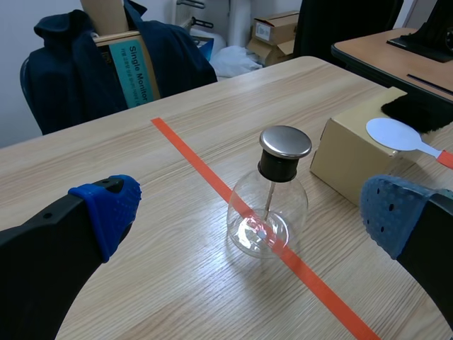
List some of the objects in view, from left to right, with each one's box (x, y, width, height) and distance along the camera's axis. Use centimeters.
black office chair: [20, 58, 14, 57]; 54.3 cm
dark blue jacket: [23, 0, 194, 134]; 54.0 cm
brown cardboard box: [94, 31, 67, 77]; 56.9 cm
white plastic bag: [210, 46, 52, 32]; 234.6 cm
clear glass bottle: [227, 125, 84, 134]; 29.2 cm
brown cardboard box: [247, 39, 47, 28]; 234.1 cm
brown cardboard box: [252, 11, 47, 34]; 213.1 cm
brown cardboard box: [311, 88, 110, 117]; 38.5 cm
white spoon: [366, 118, 87, 51]; 35.8 cm
black brush: [382, 94, 71, 39]; 38.5 cm
black monitor stand: [387, 0, 66, 62]; 85.0 cm

